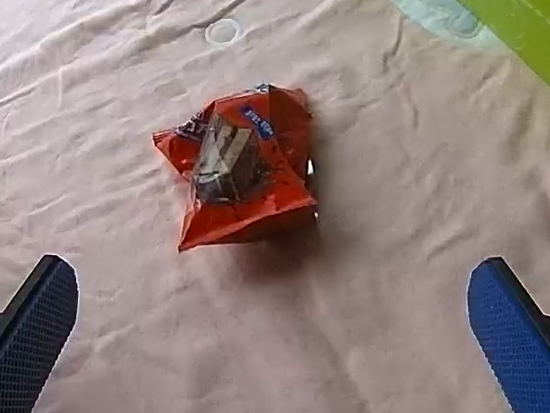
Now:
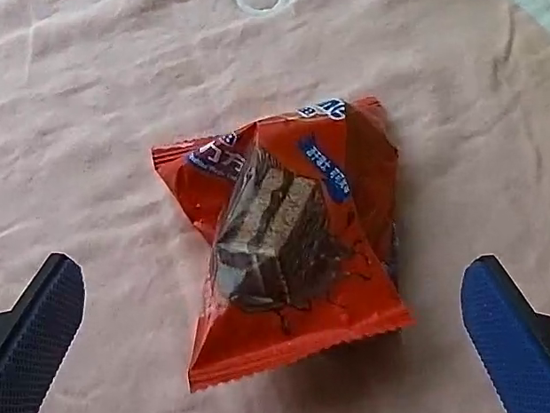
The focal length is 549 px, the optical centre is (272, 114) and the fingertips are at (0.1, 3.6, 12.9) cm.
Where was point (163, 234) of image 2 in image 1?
[163, 187]
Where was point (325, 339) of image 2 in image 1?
[261, 216]
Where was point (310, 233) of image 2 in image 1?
[249, 159]
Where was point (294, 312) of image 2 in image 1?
[242, 205]
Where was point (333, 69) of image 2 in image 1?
[272, 74]
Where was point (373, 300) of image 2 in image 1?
[291, 195]
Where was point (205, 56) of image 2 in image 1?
[186, 75]
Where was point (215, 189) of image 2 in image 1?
[193, 149]
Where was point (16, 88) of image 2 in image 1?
[53, 111]
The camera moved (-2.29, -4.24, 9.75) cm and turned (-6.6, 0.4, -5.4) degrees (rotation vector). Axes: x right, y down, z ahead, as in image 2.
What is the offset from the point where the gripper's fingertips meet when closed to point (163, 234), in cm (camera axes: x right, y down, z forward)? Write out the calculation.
Same point in image 1: (163, 187)
Lens distortion: small
Corrected for the turn = (163, 187) rotated by (6.6, -0.4, 5.4) degrees = (156, 113)
Shift in y = 113 - 234 = -121 px
Pixels from centre = 113 - 114 = -1 px
Depth = (focal length * move down - pixels from centre * move ahead) / shift = (549 * (-4.24) - (-1) * 9.75) / (-121) = (-2327.76 - (-9.75)) / (-121) = -2318.01 / (-121) = 19.2 cm
Right of the camera = (x - centre x) * depth / focal length = (163 - 272) * 19.2 / 549 = -3.8 cm
Down from the camera = (y - centre y) * depth / focal length = (234 - 114) * 19.2 / 549 = 4.2 cm
Offset = (right, down, depth) - fingertips = (-3.8, 4.2, 19.2) - (0.1, 3.6, 12.9) = (-3.9, 0.6, 6.3) cm
If I closed now, would that point be between the fingertips? no
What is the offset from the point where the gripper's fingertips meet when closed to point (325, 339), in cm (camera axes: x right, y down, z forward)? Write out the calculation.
Same point in image 1: (261, 216)
Lens distortion: significant, but it mostly cancels in the depth
Corrected for the turn = (261, 216) rotated by (6.6, -0.4, 5.4) degrees = (251, 150)
Shift in y = 150 - 339 = -189 px
Pixels from centre = 150 - 114 = 36 px
Depth = (focal length * move down - pixels from centre * move ahead) / shift = (549 * (-4.24) - 36 * 9.75) / (-189) = (-2327.76 - 351) / (-189) = -2678.76 / (-189) = 14.2 cm
Right of the camera: about 1.5 cm
Down from the camera: about 6.2 cm
Offset = (right, down, depth) - fingertips = (1.5, 6.2, 14.2) - (0.1, 3.6, 12.9) = (1.4, 2.6, 1.3) cm
If I closed now, would that point be between the fingertips? no
